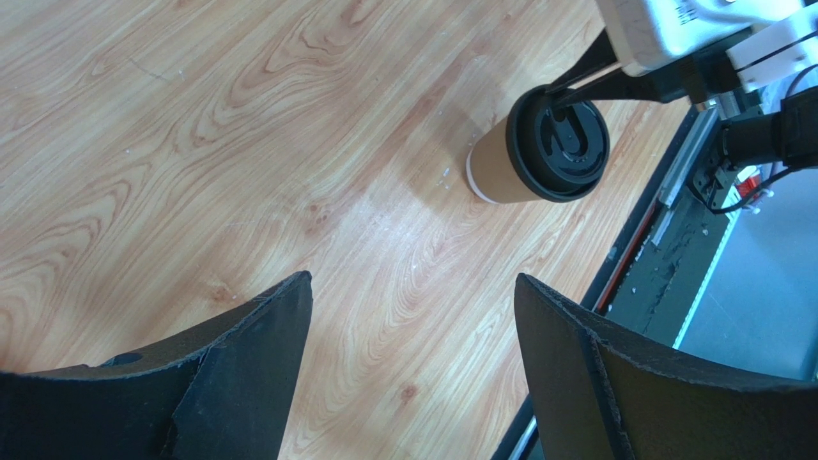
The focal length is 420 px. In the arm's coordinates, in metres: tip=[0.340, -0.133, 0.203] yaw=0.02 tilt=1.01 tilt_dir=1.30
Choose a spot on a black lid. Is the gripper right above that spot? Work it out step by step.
Black lid: at (558, 142)
Spot straight below the gripper: (314, 273)
Gap right in the image ≈ 0.149 m
Gap up in the image ≈ 0.094 m
Image right, in the arm's axes = (cos(yaw), sin(yaw)) = (cos(0.02), sin(0.02)) = (1.000, 0.020)
Image up, in the arm's axes = (-sin(yaw), cos(yaw)) = (-0.020, 1.000)
Move = gap right × image right + gap up × image up = 0.149 × (1.000, 0.020) + 0.094 × (-0.020, 1.000) = (0.147, 0.097) m
Goal = tip + move = (0.340, -0.133) + (0.147, 0.097) = (0.487, -0.036) m
Distance to move = √(0.147² + 0.097²) = 0.176 m
Lined up (within 0.02 m)? 0.176 ≥ 0.02, so no
